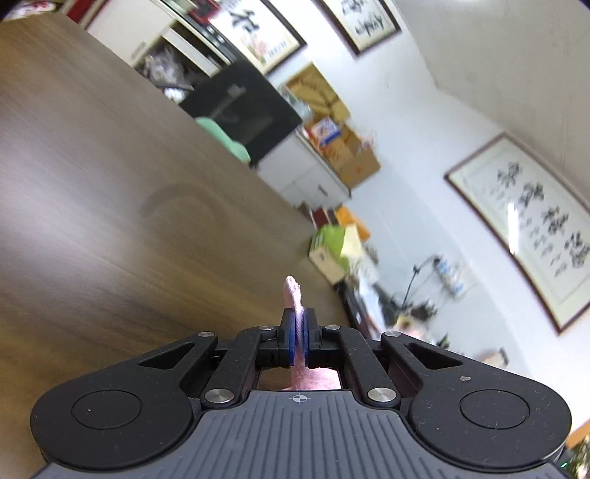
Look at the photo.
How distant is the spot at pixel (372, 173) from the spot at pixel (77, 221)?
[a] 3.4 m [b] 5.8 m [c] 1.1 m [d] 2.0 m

d

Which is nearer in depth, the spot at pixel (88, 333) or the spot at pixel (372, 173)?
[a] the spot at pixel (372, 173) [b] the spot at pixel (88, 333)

b

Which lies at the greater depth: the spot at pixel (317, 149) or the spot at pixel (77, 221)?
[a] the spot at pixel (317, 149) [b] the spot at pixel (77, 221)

a

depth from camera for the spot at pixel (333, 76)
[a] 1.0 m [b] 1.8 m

b

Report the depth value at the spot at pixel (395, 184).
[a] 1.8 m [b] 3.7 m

a

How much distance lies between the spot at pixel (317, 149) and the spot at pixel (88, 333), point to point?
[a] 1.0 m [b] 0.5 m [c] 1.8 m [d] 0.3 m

c

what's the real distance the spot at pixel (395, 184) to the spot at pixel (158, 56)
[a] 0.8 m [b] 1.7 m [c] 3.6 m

b

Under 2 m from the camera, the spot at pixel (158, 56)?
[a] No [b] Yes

b

